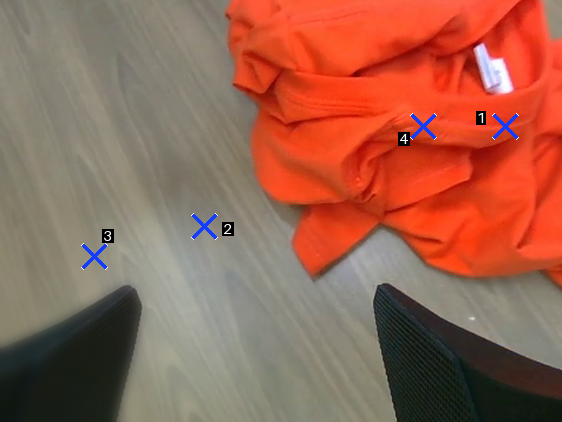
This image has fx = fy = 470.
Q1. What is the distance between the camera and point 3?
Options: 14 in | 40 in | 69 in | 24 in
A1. 14 in

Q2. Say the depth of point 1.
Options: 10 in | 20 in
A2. 10 in

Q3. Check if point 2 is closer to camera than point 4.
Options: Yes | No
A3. No

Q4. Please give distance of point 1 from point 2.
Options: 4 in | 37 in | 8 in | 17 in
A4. 8 in

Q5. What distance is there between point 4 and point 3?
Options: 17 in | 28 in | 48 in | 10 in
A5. 10 in

